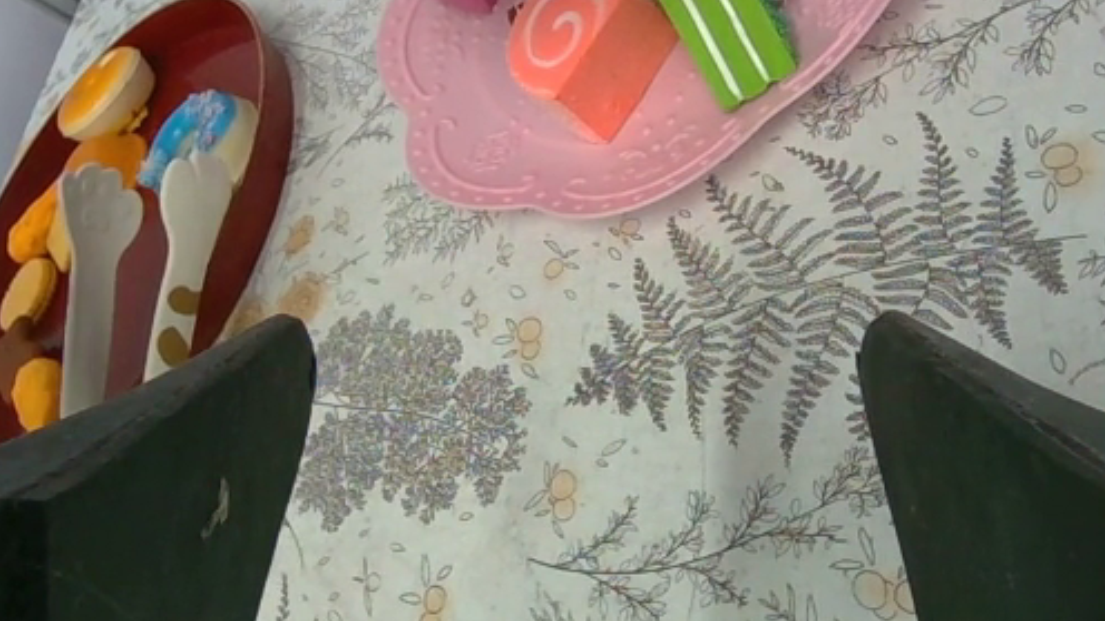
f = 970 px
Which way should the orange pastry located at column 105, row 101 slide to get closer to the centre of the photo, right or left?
right
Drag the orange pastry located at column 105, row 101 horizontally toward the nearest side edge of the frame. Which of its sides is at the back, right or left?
right
